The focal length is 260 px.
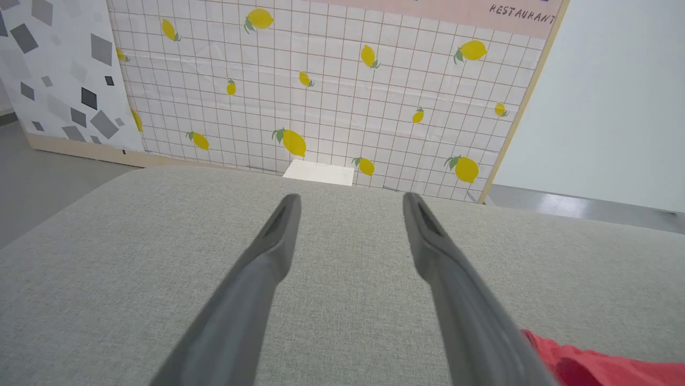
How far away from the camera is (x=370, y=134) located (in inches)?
33.84

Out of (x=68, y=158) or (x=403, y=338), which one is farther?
(x=68, y=158)

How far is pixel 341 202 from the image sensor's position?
0.36 meters

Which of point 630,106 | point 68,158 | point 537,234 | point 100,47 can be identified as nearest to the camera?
point 537,234

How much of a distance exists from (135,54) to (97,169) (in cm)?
51.5

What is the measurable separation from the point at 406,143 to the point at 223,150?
0.66 metres

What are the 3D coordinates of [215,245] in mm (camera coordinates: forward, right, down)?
(266, -129, 63)

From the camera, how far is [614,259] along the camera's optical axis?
12.28 inches

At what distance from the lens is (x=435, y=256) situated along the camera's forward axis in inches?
3.18

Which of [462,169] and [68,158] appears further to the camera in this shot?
[68,158]

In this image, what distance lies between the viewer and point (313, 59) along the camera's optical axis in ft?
2.50

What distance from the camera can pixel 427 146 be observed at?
859mm

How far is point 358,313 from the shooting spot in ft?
0.70

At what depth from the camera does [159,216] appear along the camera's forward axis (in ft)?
0.99

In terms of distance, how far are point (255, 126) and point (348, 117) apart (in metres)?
0.32

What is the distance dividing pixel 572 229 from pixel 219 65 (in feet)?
3.08

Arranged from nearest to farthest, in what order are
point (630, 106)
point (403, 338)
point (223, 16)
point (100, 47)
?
1. point (403, 338)
2. point (223, 16)
3. point (100, 47)
4. point (630, 106)

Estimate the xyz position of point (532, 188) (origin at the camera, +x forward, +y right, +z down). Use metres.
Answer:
(1.084, 0.809, 0.023)

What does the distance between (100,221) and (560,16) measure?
1037 mm

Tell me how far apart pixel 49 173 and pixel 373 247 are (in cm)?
132.9

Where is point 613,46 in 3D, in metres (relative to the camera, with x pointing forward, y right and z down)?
(0.795, 0.886, -0.445)

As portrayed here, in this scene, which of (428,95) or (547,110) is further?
(547,110)

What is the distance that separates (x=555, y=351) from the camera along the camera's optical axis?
19.0 cm
